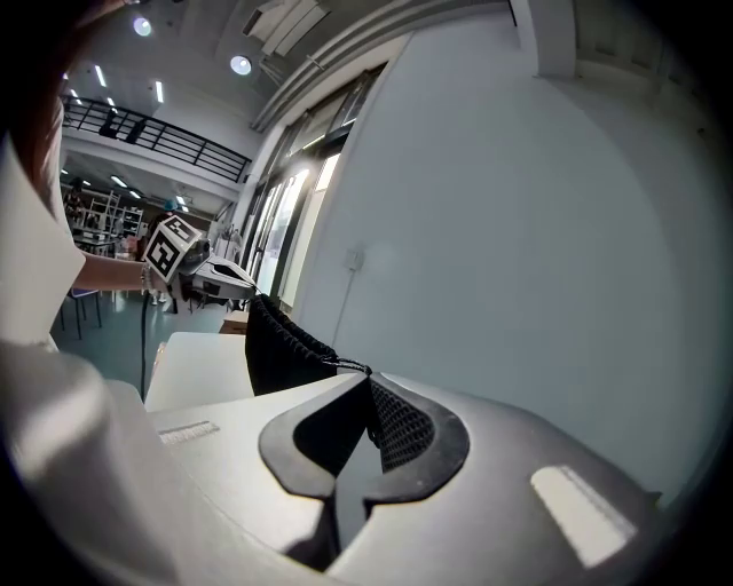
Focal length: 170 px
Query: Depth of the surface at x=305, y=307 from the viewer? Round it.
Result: It's about 95cm away.
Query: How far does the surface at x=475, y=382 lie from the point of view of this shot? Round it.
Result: Roughly 43cm from the viewpoint.
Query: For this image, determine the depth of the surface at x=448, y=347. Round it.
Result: That's 49cm.
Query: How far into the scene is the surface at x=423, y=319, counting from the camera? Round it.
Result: Roughly 56cm.
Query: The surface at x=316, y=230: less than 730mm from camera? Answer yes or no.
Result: no
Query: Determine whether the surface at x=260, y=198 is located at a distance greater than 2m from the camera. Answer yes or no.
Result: yes
